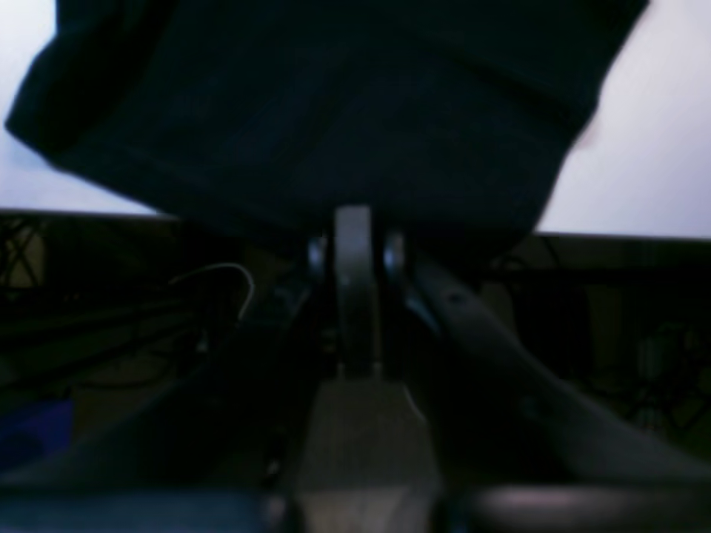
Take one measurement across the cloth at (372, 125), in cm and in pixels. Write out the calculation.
True size ≈ 23.2 cm
Opposite edges: (7, 125), (583, 125)
Size in the image = 583 − 7 = 576 px
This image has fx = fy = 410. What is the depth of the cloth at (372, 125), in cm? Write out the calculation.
Distance from the camera = focal length × true size ÷ size in the image = 410 × 23.2 ÷ 576 = 16.5 cm
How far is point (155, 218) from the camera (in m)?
0.158
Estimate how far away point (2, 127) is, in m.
0.148
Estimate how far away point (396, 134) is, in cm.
17.1
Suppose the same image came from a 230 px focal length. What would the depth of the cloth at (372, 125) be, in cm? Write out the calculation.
Distance from the camera = focal length × true size ÷ size in the image = 230 × 23.2 ÷ 576 = 9.3 cm
